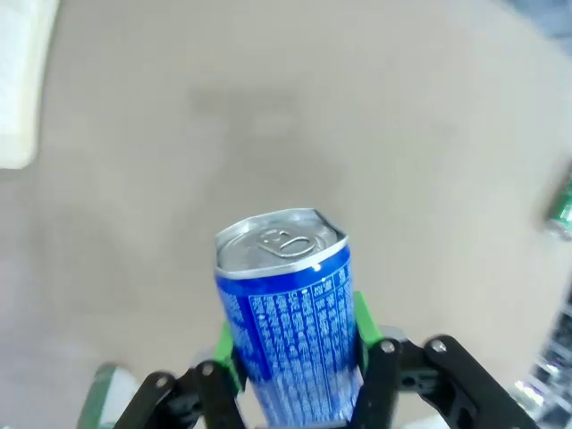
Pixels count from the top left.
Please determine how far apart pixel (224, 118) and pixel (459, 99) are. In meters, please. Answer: 0.232 m
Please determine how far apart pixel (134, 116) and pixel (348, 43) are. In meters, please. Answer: 0.184 m
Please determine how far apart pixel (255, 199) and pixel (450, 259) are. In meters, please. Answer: 0.230 m
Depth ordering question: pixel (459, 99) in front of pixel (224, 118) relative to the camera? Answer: no
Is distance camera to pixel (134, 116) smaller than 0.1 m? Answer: no
